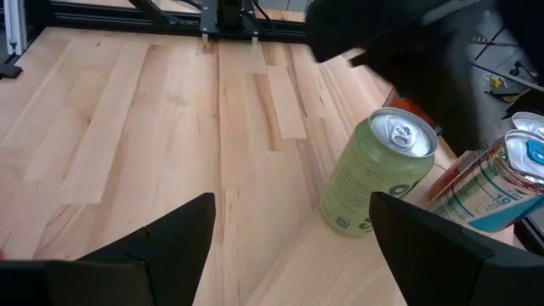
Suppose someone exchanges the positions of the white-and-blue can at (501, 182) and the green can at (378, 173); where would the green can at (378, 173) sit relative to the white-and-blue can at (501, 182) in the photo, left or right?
Right.

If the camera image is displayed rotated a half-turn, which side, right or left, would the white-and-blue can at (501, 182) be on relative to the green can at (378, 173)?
Left.

